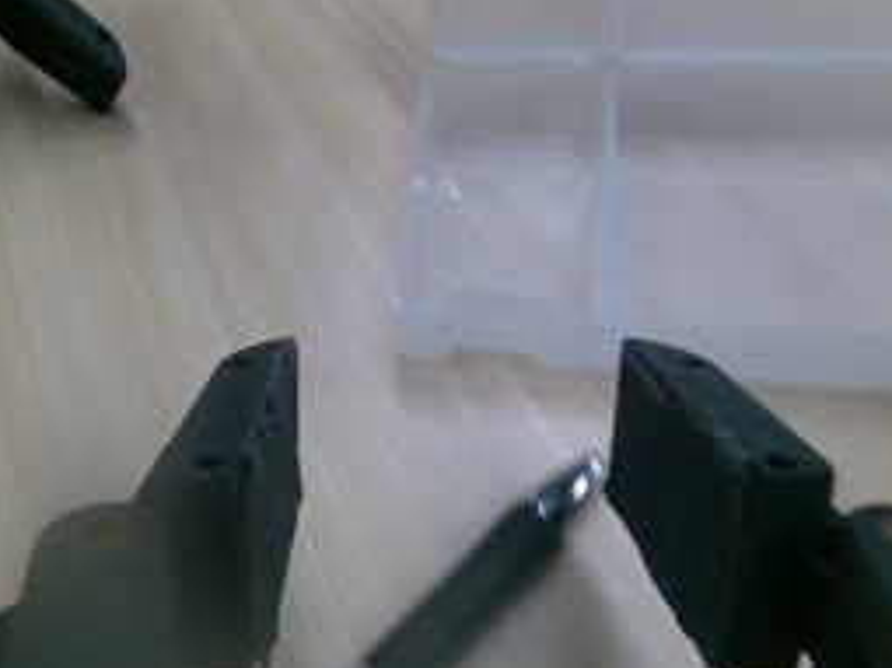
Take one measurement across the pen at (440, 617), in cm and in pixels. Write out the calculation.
Real size ≈ 1.0 cm
Opposite edges: (425, 602), (470, 646)
Size in pixels = sqrt((470 - 425)^2 + (646 - 602)^2) = 63 px
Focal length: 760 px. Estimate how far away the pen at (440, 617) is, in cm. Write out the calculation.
Depth = focal length * real size / size in pixels = 760 * 1.0 / 63 = 12.1 cm
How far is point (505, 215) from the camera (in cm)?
17.8
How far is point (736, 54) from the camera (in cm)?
19.8
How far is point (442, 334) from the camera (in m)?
0.162
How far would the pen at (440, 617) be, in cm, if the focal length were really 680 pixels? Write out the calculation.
Depth = focal length * real size / size in pixels = 680 * 1.0 / 63 = 10.8 cm
